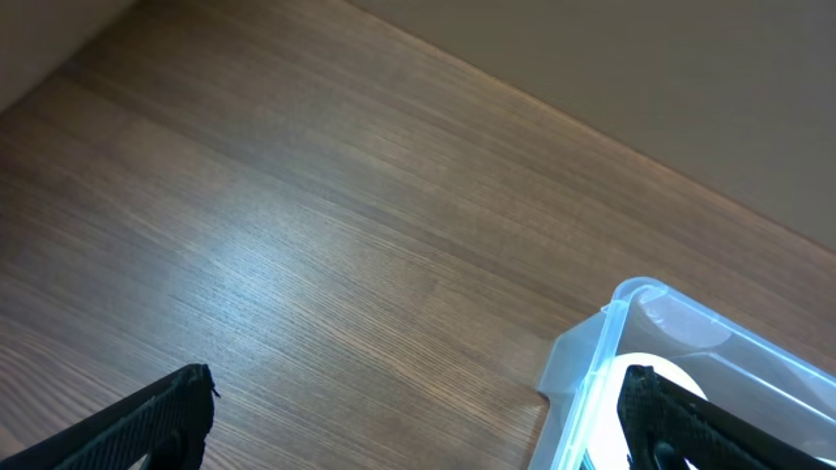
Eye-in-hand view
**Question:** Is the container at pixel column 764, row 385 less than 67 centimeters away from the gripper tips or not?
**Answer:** yep

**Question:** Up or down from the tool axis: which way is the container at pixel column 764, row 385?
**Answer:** down

